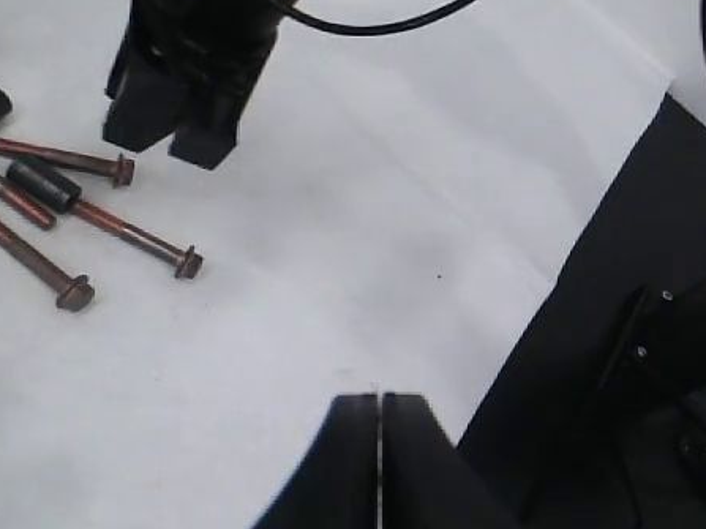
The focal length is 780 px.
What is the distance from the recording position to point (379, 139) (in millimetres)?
556

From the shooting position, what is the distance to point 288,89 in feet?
1.773

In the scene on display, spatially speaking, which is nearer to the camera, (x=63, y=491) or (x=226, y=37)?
(x=226, y=37)

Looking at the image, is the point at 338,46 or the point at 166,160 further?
the point at 338,46

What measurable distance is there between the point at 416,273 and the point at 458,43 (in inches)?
10.07

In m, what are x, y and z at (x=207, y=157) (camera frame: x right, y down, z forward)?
(-0.058, -0.043, 0.311)

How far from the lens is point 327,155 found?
0.524 meters

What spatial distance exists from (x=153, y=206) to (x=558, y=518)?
29.2 centimetres

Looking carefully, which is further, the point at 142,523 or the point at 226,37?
the point at 142,523

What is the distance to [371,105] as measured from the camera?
57.0 centimetres

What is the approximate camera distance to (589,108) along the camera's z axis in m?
0.699

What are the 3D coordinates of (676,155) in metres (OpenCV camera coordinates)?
(0.303, -0.102, 0.724)

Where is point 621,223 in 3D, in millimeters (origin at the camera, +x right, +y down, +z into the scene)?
(218, -33, 630)

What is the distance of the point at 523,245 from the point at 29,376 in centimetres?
34.3

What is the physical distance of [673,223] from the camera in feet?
2.173

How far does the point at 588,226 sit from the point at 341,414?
53.8 centimetres

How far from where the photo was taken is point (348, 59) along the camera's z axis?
1.923 feet

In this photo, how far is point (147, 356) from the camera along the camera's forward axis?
0.397m

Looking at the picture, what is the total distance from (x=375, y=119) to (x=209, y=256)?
0.186 m

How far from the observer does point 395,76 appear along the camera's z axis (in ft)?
1.967

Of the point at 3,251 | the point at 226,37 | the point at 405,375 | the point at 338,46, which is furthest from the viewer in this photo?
the point at 338,46

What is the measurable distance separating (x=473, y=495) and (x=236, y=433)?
0.324 m

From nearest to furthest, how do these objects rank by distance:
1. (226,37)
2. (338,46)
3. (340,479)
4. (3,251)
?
(340,479) < (226,37) < (3,251) < (338,46)
